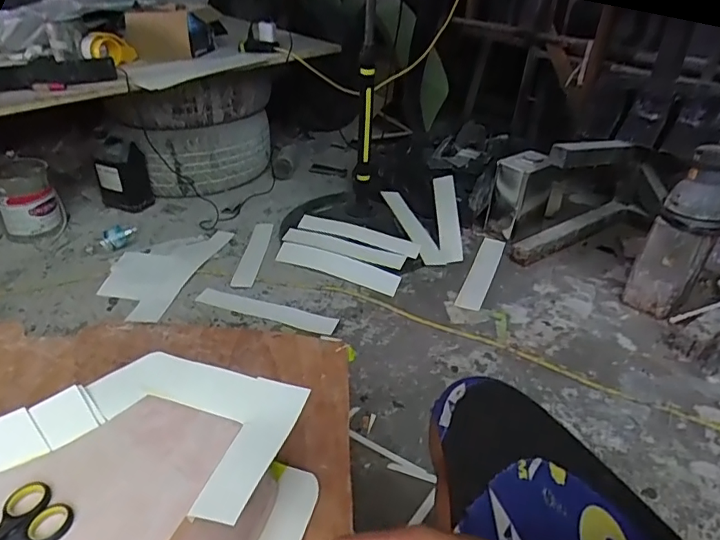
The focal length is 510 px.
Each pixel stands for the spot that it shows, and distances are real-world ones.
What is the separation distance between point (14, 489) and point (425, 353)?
847 mm

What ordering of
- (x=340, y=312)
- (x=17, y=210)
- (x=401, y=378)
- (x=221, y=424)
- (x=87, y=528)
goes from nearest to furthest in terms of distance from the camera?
1. (x=87, y=528)
2. (x=221, y=424)
3. (x=401, y=378)
4. (x=340, y=312)
5. (x=17, y=210)

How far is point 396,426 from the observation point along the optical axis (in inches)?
39.03

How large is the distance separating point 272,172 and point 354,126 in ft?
1.128

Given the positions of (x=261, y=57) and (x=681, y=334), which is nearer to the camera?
(x=681, y=334)

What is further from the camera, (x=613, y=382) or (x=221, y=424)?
(x=613, y=382)

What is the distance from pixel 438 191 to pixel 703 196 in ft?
2.344

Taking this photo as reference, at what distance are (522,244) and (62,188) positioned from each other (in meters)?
1.650

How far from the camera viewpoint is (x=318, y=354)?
780 millimetres

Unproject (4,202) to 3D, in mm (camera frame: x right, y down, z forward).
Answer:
(-1028, -195, 1422)

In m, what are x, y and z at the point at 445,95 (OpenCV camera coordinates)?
(0.369, -0.764, 2.280)

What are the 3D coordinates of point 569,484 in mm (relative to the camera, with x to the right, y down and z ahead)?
(176, 182, 449)

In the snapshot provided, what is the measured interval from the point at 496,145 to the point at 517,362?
0.810 meters

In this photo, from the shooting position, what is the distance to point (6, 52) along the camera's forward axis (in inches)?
65.34

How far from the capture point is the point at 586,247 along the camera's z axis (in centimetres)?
157.8

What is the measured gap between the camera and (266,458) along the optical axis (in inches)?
18.08

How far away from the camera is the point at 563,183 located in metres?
1.789

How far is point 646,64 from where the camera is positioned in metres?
1.635

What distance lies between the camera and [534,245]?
1.483 meters

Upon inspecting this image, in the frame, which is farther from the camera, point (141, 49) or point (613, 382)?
point (141, 49)

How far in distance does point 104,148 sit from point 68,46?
307mm

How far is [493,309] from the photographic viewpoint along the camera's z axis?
128.7 cm

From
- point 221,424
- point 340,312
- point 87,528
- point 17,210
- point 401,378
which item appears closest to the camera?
point 87,528
